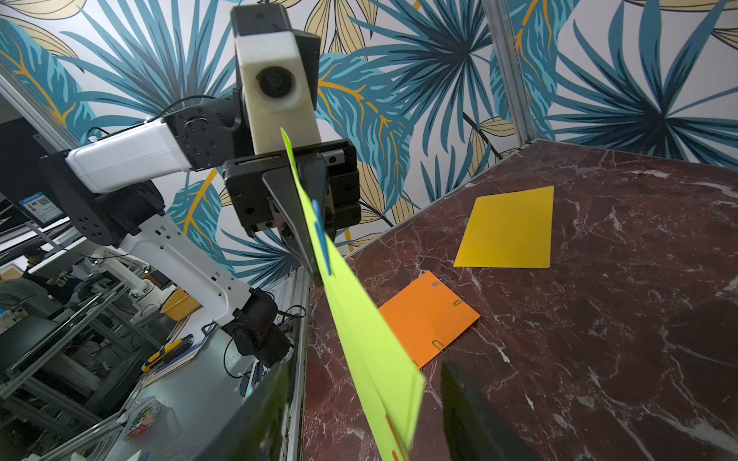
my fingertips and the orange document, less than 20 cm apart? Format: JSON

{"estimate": false}

